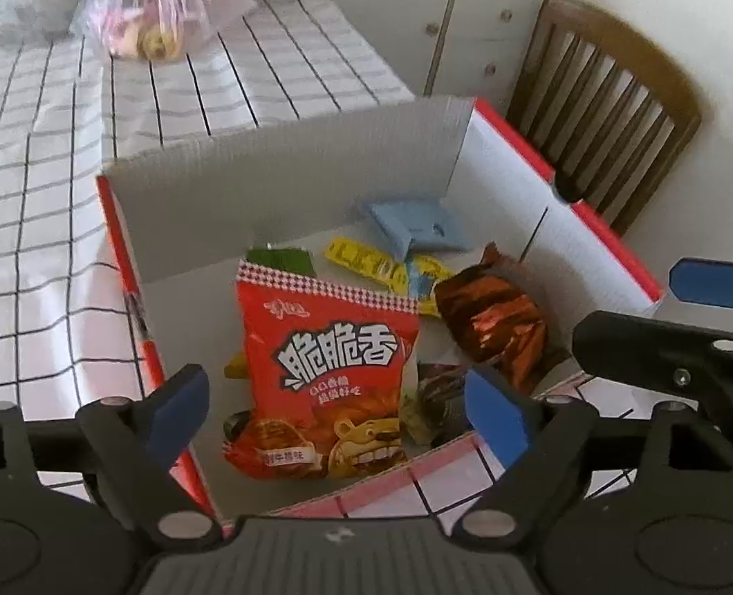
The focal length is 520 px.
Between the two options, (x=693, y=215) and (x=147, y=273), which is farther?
(x=693, y=215)

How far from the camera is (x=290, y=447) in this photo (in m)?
0.23

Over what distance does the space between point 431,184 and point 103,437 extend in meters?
0.38

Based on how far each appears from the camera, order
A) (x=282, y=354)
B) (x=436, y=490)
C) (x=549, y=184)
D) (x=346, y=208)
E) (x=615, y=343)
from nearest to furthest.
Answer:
(x=615, y=343), (x=282, y=354), (x=436, y=490), (x=549, y=184), (x=346, y=208)

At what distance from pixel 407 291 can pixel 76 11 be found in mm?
534

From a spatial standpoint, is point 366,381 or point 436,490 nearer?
point 366,381

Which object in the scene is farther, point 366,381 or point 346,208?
point 346,208

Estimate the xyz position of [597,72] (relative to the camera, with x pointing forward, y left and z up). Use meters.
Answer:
(0.925, -0.489, 0.455)

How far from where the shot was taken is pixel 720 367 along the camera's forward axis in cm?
9.7

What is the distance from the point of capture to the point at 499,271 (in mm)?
315

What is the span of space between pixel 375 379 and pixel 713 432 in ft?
0.60

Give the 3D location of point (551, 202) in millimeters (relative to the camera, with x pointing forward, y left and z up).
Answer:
(334, -127, 63)

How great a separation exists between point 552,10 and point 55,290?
1.05 metres

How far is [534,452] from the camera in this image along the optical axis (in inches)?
3.20

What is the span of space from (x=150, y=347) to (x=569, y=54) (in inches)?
41.84

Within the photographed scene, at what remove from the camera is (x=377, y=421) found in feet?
0.79

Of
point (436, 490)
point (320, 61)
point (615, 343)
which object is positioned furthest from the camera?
point (320, 61)

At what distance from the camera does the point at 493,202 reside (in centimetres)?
39.2

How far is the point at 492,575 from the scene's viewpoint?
0.05m

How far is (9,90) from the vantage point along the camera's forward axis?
459 millimetres

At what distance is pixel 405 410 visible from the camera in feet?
0.93

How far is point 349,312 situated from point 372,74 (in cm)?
40.6

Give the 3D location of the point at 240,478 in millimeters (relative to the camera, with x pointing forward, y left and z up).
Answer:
(279, 70, -105)
